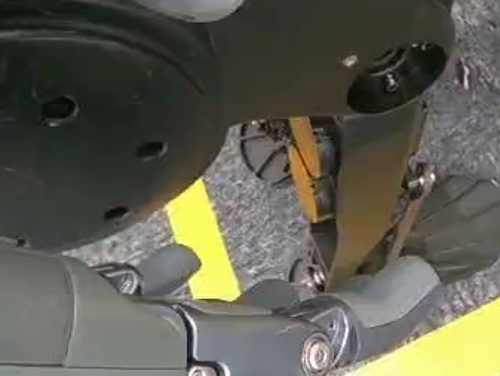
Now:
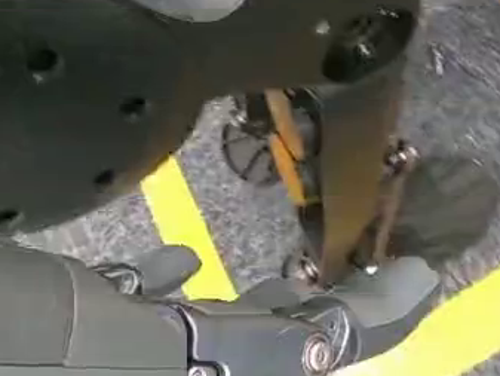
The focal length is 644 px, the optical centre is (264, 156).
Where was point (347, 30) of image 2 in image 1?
[375, 60]
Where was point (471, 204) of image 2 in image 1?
[486, 225]
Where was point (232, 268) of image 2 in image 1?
[239, 267]
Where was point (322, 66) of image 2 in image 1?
[347, 95]
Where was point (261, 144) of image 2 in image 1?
[279, 145]
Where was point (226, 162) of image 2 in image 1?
[241, 158]
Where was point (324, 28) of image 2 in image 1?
[352, 61]
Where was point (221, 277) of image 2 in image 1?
[228, 273]
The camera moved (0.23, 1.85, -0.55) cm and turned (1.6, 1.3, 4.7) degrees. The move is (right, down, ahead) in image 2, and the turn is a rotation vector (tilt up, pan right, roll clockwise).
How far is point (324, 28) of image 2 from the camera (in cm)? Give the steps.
Match in image 1: (352, 61)
Lens distortion: small
Corrected for the turn = (352, 61) rotated by (-1.6, -1.3, -4.7) degrees = (330, 73)
Disparity in y = 73 - 28 = 45 px
Pixels from centre = 73 - 156 = -83 px
Depth = (focal length * move down - pixels from centre * move ahead) / disparity = (644 * 1.85 - (-83) * (-0.55)) / 45 = (1191.4 - 45.65) / 45 = 1145.75 / 45 = 25.5 cm
